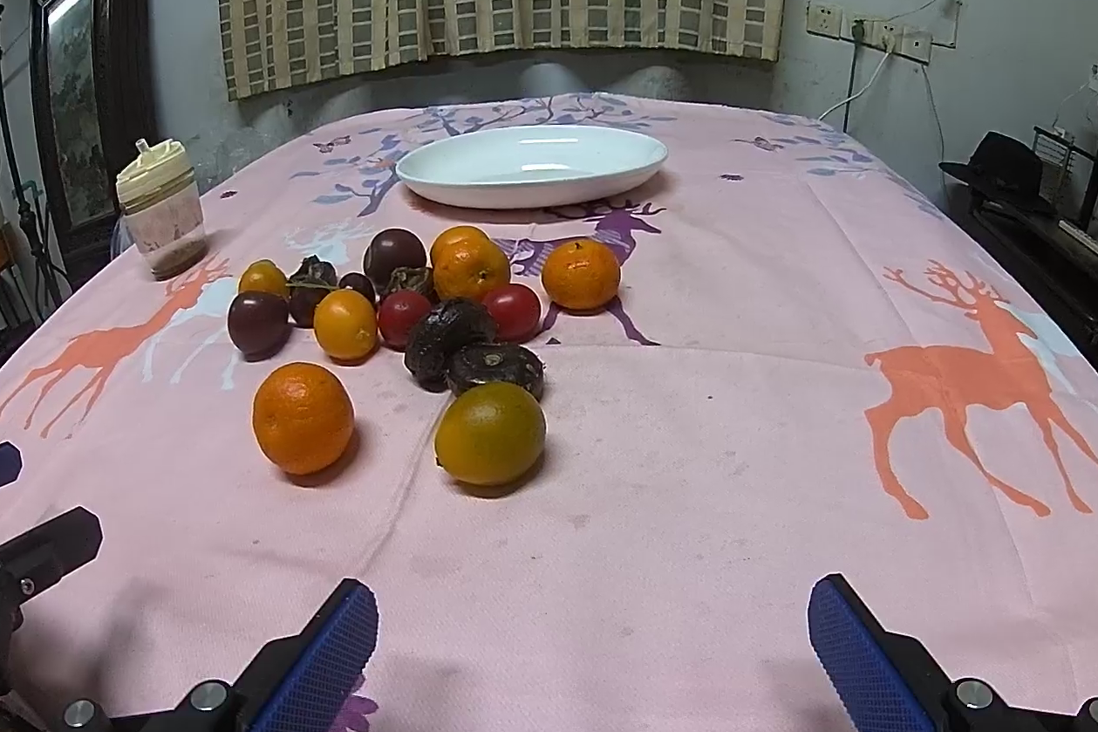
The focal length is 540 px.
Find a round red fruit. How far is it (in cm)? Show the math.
Position in the image: (516, 311)
Edges: (504, 285), (527, 339)
Span in pixels = √((527 − 504)² + (339 − 285)²) = 59 px
True span ≈ 3.0 cm
Depth = focal length × true span ÷ span in pixels = 540 × 3.0 ÷ 59 = 27.5 cm
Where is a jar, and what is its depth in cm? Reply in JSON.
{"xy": [167, 193], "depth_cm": 32.9}
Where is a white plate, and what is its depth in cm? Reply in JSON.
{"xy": [531, 165], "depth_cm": 50.2}
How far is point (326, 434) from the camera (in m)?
0.188
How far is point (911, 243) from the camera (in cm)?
36.7
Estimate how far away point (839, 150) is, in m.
0.576
